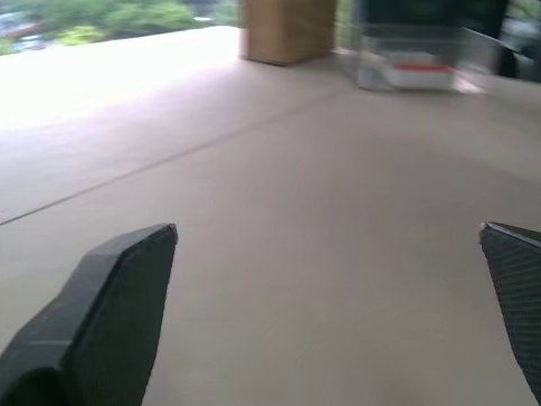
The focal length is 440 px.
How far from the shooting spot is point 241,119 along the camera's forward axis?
0.41 meters

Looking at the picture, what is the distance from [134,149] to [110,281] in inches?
11.43

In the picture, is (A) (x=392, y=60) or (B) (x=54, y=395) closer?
(B) (x=54, y=395)

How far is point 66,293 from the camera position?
2.68 inches

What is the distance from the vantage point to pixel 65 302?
0.07 metres

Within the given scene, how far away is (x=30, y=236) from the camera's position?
0.24 metres

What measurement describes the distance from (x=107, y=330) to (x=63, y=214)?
0.703 ft

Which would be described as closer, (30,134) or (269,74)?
(30,134)

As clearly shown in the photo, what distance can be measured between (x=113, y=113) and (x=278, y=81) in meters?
0.23

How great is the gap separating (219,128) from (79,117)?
0.13m

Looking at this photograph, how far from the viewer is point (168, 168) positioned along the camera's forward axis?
1.037 feet

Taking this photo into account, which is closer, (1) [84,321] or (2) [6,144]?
(1) [84,321]

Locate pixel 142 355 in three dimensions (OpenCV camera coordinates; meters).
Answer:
(-0.023, 0.027, 0.079)

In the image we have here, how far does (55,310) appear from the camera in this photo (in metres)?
0.07

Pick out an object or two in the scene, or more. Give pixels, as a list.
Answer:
- red label [425, 66]

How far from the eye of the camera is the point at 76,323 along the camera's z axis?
6.2 cm

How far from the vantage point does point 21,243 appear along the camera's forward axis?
0.23m

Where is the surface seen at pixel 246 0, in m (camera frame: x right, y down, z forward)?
(-0.030, -0.258, 0.564)
